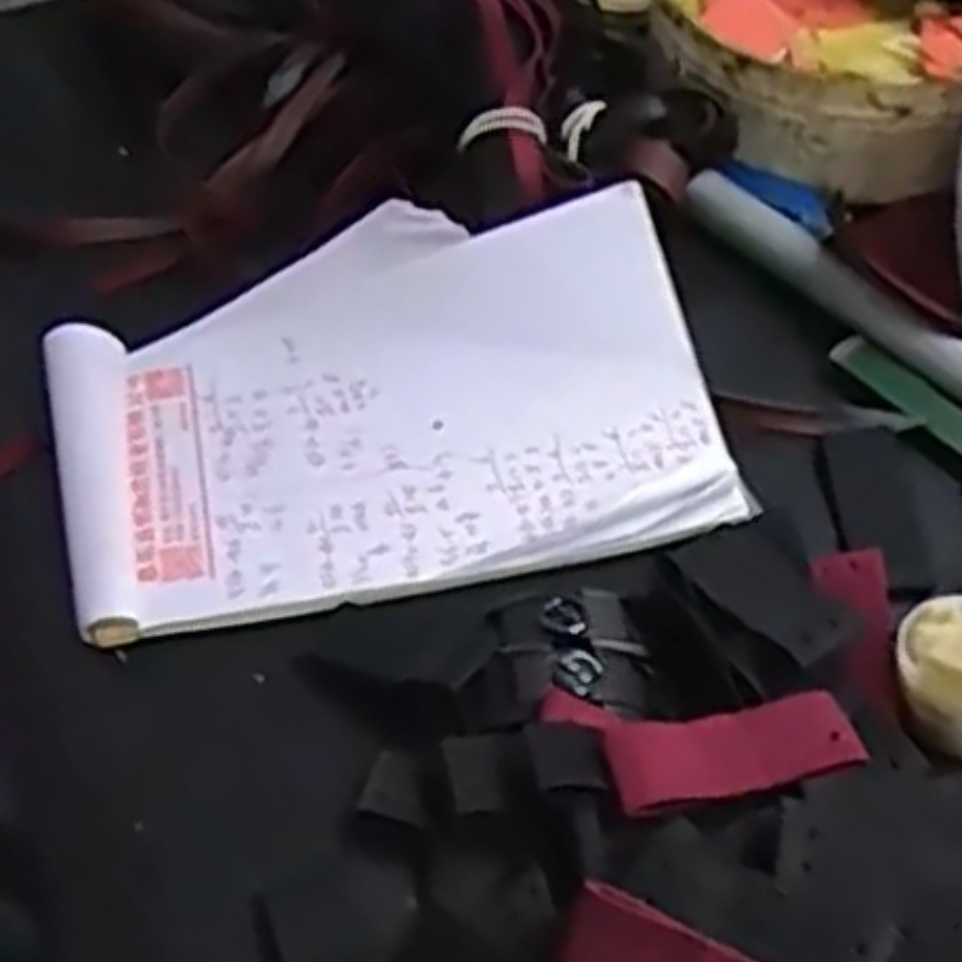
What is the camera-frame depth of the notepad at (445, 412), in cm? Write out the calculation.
Edges: (58, 466), (693, 344)
Real span across the line of sight ≈ 22.1 cm
Apparent span = √((693 − 58)² + (466 − 344)²) = 647 px
Focal length ≈ 1390 px
Distance from the camera = focal length × real span ÷ apparent span = 1390 × 22.1 ÷ 647 = 47.5 cm
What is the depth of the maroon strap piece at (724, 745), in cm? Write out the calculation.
Edges: (542, 720), (851, 722)
Real span across the line of sight ≈ 8.3 cm
Apparent span = √((851 − 542)² + (722 − 720)²) = 309 px
Distance from the camera = focal length × real span ÷ apparent span = 1390 × 8.3 ÷ 309 = 37.3 cm
